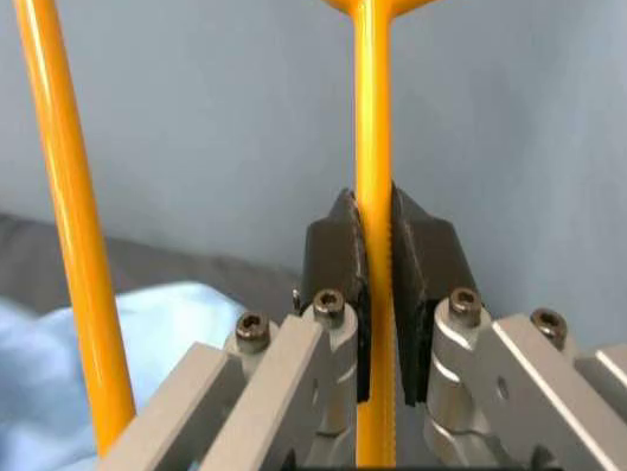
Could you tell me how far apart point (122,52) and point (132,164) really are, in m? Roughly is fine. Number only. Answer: 0.14
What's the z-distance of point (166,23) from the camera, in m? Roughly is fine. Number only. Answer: 0.47
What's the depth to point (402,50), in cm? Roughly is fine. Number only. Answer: 38
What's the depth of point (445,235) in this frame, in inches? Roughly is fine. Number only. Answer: 4
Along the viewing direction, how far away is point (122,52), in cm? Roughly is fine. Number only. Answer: 51
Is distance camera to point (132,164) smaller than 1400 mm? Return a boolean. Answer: True
